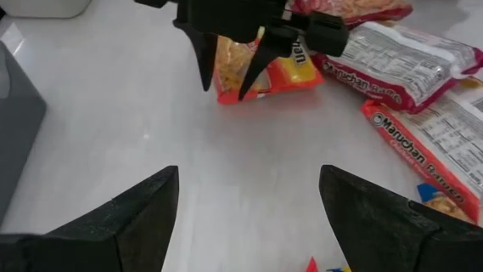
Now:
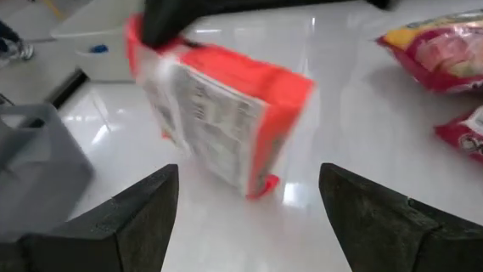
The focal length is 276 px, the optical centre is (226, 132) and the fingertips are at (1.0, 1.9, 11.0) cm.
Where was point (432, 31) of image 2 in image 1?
out of view
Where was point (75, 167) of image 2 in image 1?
[28, 101]
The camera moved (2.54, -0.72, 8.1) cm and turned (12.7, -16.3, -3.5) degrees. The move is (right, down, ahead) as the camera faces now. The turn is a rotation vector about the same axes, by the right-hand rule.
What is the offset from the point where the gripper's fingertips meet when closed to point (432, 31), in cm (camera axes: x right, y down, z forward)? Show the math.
In image 1: out of view, so can't triangulate
Depth: about 24.4 cm
Right of the camera: about 18.5 cm
Down from the camera: about -9.0 cm
Offset = (right, down, depth) - fingertips = (18.5, -9.0, 24.4) - (1.0, 1.9, 11.0) = (17.5, -10.9, 13.4) cm
Between the fingers? no
